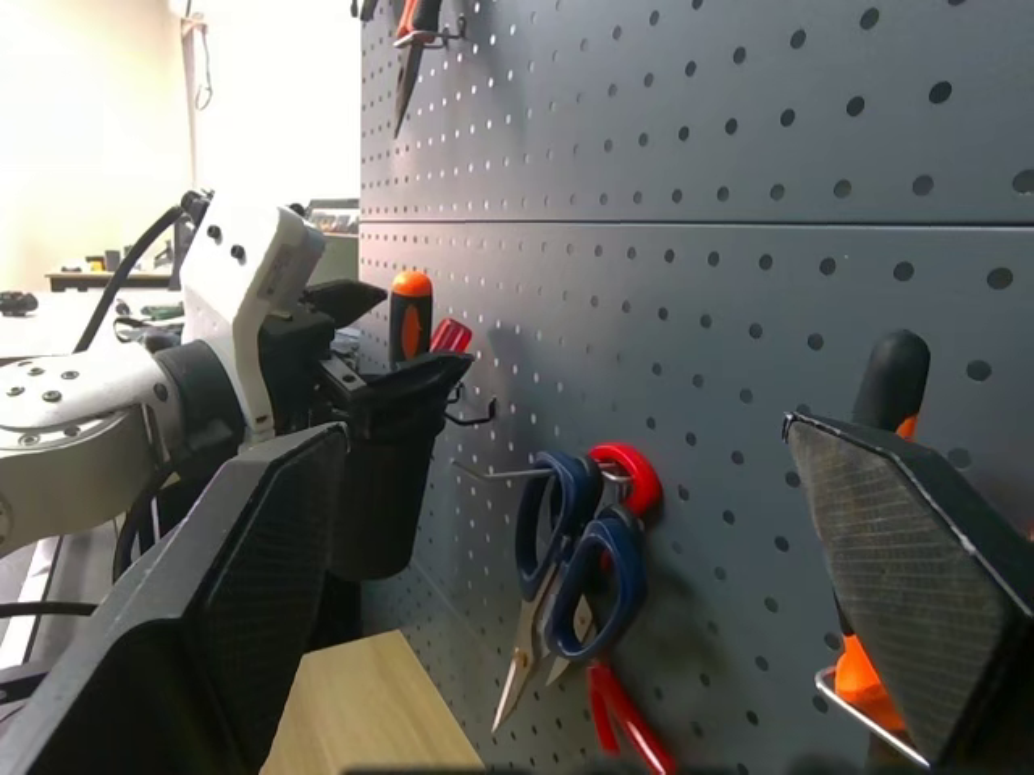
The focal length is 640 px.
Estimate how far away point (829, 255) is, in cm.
19.8
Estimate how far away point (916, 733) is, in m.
0.072
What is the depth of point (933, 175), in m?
0.171
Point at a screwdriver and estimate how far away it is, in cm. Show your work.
Position in the image: (411, 286)
Edges: (390, 320), (430, 320)
Apparent size = 430 - 390 = 40 px
True size ≈ 2.1 cm
Distance from the camera = focal length * true size / apparent size = 640 * 2.1 / 40 = 33.6 cm
